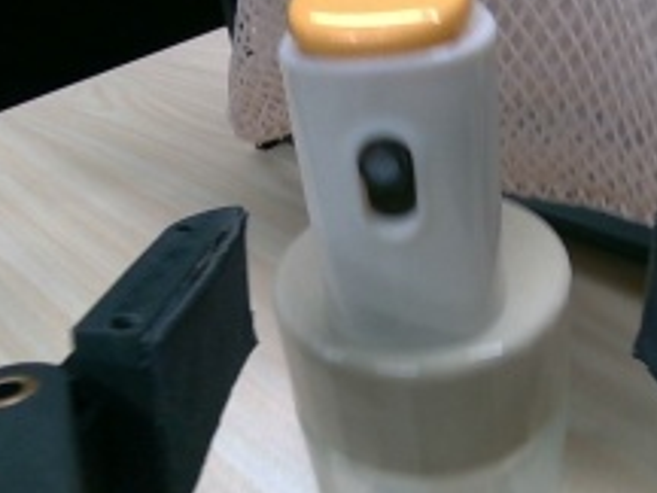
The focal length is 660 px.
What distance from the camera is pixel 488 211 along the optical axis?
0.109 metres

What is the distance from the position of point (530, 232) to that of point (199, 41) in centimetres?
51.8

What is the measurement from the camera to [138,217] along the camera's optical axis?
0.374 m

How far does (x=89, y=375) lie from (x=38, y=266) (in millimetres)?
304

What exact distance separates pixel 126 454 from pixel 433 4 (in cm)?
6.9

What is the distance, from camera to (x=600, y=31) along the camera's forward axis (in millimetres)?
162

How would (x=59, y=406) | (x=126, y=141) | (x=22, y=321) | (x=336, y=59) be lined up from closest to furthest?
(x=59, y=406)
(x=336, y=59)
(x=22, y=321)
(x=126, y=141)

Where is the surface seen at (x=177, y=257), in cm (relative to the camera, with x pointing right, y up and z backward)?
(-1.9, -0.1, -8.7)

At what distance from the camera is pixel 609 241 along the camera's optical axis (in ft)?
0.921

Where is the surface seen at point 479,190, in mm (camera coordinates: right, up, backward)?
(24, 9, -105)

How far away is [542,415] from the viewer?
134 mm

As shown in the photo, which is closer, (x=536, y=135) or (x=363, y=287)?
(x=363, y=287)

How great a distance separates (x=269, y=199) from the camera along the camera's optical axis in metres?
0.367

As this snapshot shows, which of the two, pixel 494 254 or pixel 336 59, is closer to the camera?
pixel 336 59

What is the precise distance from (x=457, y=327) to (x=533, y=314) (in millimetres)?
16

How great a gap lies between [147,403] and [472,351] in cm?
6.3

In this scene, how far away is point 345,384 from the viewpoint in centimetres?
12.4

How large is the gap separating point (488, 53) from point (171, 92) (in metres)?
0.447

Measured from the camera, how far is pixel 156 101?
49.9cm

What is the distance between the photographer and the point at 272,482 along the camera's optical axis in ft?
0.750

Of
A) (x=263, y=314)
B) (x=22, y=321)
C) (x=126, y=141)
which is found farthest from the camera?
(x=126, y=141)

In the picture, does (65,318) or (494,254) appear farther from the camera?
(65,318)

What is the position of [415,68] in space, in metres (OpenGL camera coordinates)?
(0.012, 0.025, -0.089)
